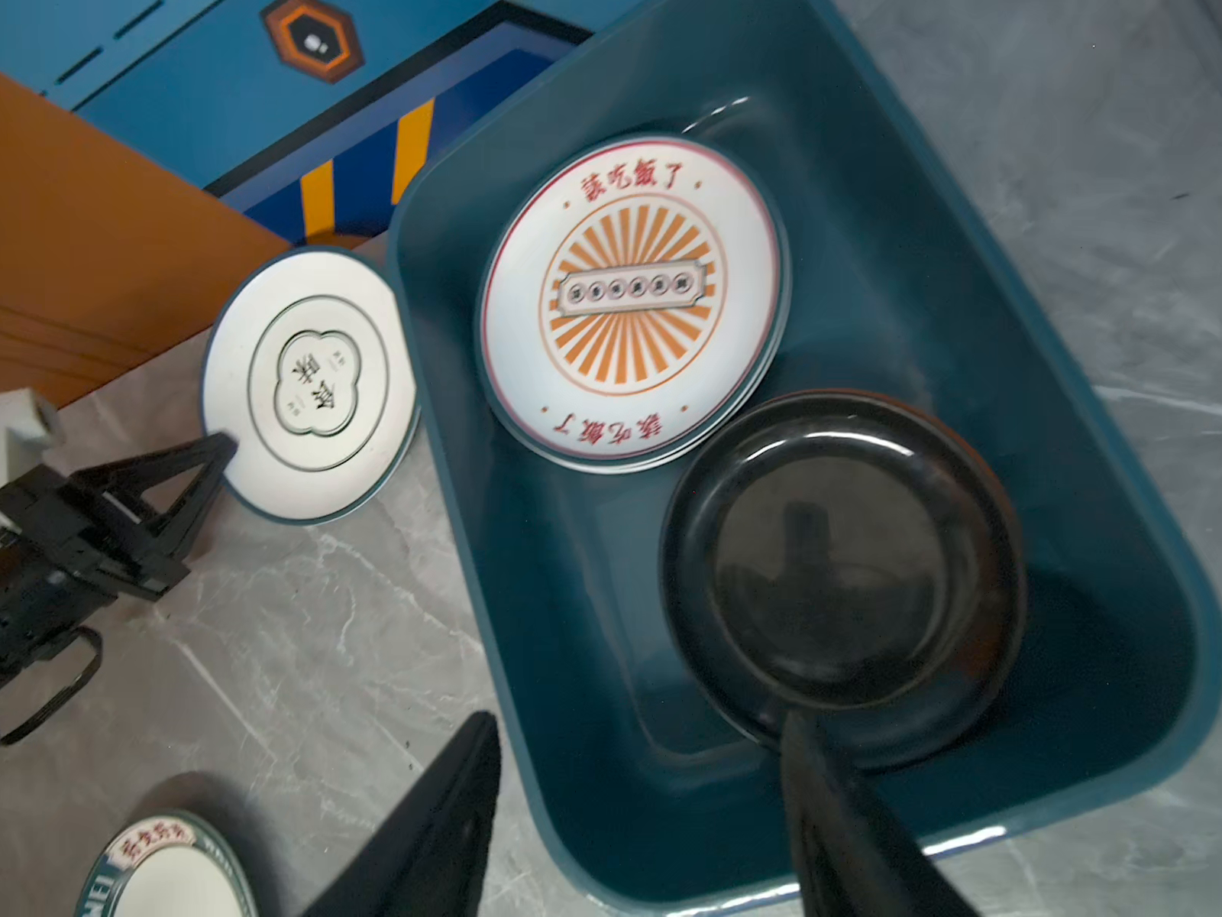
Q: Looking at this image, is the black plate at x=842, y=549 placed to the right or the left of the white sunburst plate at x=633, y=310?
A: Right.
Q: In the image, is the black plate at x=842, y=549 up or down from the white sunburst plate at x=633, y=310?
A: Down.
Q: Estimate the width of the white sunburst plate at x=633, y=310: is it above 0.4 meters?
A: No.
